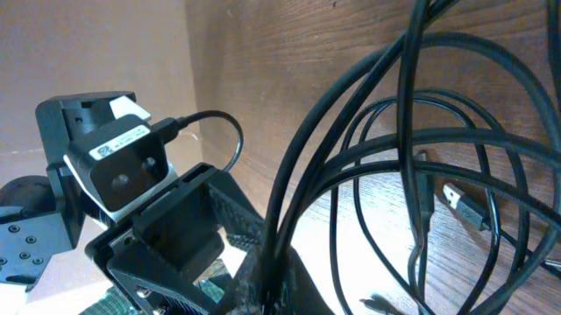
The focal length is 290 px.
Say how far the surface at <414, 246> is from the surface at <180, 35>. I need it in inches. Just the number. 30.5
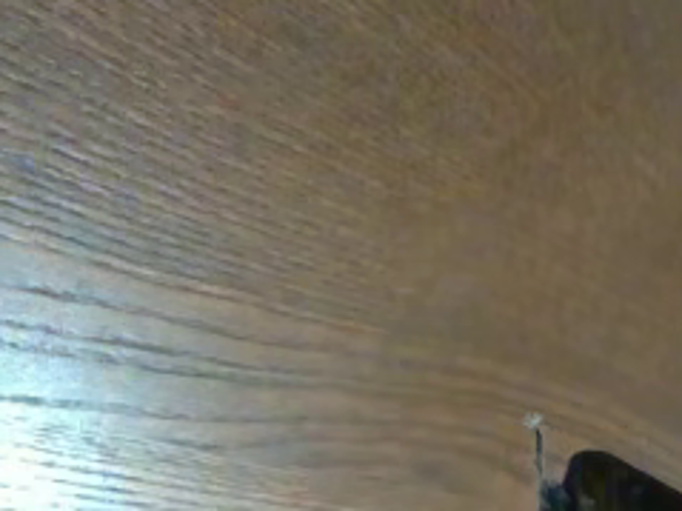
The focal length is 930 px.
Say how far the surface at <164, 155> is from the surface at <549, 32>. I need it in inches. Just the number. 4.1
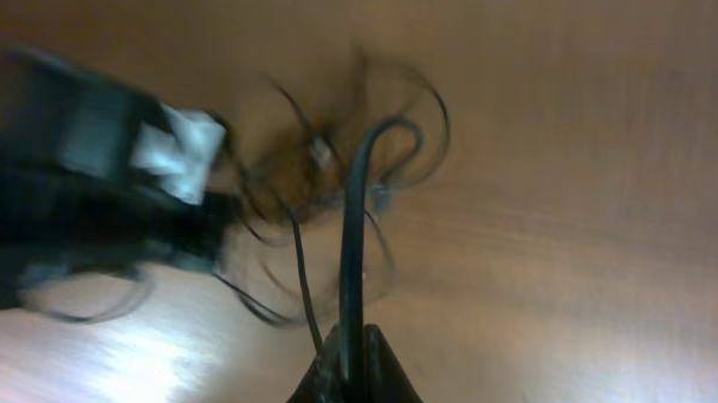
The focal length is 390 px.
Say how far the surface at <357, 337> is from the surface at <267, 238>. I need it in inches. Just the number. 12.9
